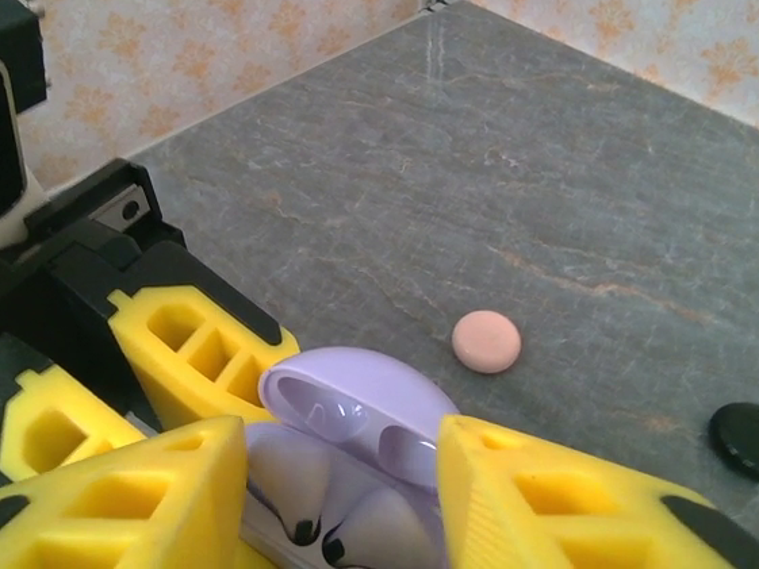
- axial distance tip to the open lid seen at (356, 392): 0.6 centimetres.
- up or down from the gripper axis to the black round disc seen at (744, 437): Down.
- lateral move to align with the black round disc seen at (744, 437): 25.2 centimetres right.
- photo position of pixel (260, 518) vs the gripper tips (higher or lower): Lower.
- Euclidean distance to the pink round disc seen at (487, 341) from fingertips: 31.6 centimetres.
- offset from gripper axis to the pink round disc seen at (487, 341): 10.7 centimetres right, 16.4 centimetres down.
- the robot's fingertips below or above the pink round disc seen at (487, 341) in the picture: Below.
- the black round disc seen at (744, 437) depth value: 32.7 centimetres.
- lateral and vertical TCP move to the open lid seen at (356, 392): 0.2 centimetres right, 0.5 centimetres up.
